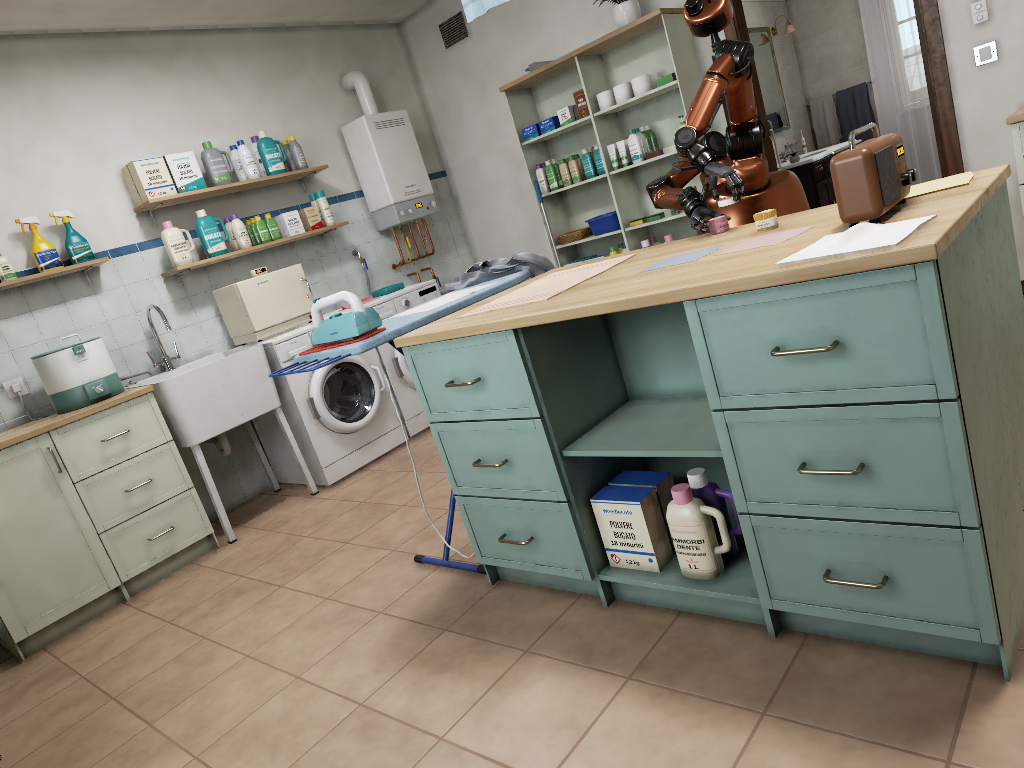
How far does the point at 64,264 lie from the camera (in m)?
3.570

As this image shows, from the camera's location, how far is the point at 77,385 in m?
3.216

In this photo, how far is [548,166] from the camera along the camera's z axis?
457.5cm

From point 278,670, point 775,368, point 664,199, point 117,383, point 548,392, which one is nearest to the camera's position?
point 775,368

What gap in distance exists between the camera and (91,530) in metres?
3.082

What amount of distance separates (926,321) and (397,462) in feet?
10.247

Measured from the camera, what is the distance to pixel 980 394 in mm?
1324

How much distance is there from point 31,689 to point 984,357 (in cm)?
318.5

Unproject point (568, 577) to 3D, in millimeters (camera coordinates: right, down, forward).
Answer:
(167, 572, 2113)

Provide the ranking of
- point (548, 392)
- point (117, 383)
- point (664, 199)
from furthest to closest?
point (117, 383), point (664, 199), point (548, 392)

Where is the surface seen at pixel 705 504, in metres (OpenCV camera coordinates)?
(0.489, 0.304, 1.804)

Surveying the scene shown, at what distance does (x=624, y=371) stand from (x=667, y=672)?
0.836 metres

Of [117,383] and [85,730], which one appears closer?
[85,730]

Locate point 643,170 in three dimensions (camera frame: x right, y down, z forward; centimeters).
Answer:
(81.3, -132.0, 441.7)

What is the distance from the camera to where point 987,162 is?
10.894 ft

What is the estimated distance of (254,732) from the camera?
194.1 centimetres

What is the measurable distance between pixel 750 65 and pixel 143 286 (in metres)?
3.213

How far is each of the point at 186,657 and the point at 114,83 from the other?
119.22 inches

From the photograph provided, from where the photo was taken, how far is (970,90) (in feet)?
10.698

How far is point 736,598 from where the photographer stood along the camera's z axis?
168.8cm

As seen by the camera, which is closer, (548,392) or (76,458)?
(548,392)

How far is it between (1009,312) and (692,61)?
2838 millimetres

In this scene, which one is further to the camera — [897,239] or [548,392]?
[548,392]
